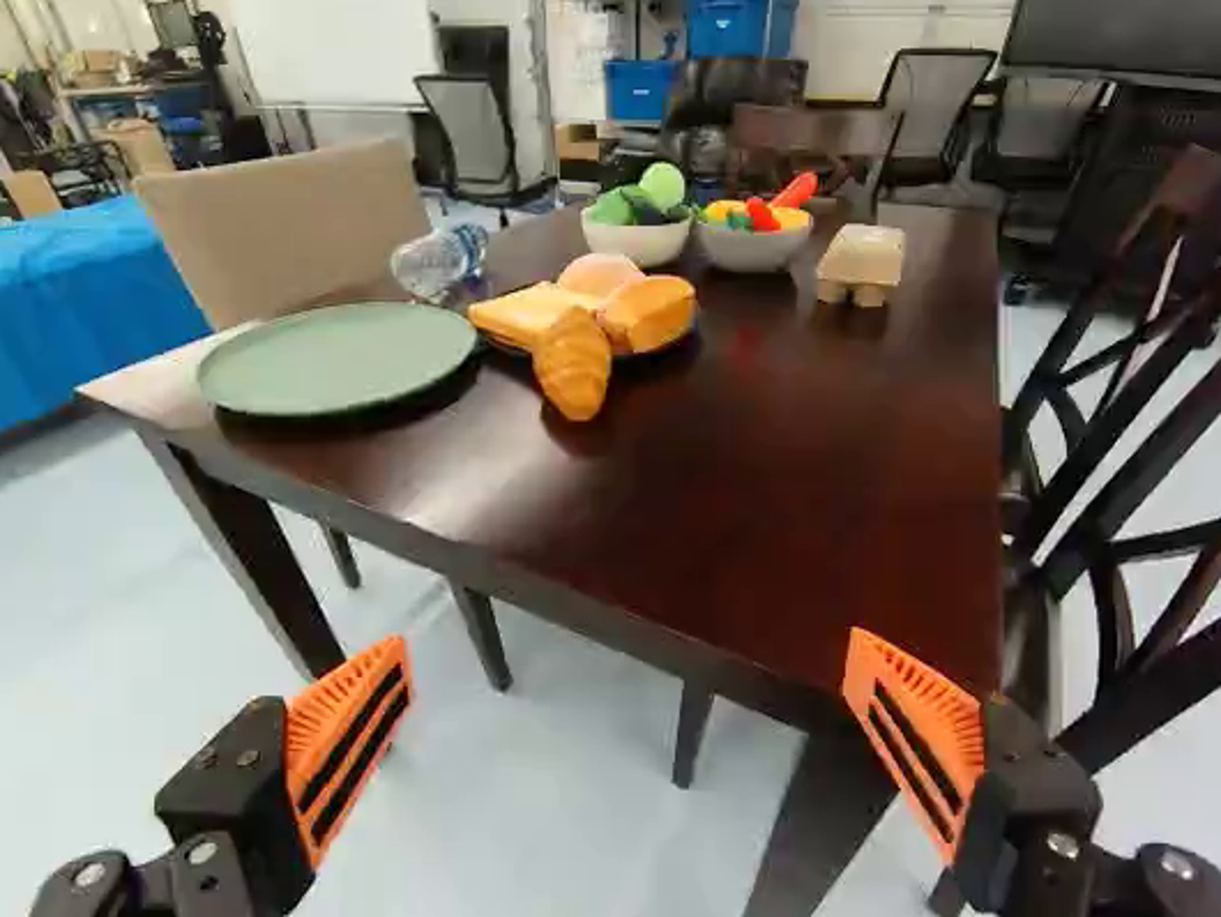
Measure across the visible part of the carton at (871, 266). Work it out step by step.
Physical size ~ 9.2 cm
Opposite edges: (819, 262), (902, 269)
Apparent size = sqrt((902 - 819)**2 + (269 - 262)**2) = 83 px
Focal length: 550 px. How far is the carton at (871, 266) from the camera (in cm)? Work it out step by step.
Distance = focal length * physical size / apparent size = 550 * 9.2 / 83 = 61.0 cm
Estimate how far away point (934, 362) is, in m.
0.54
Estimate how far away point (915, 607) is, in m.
0.30
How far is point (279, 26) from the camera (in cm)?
380.1
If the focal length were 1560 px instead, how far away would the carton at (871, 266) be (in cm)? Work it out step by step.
Distance = focal length * physical size / apparent size = 1560 * 9.2 / 83 = 172.9 cm
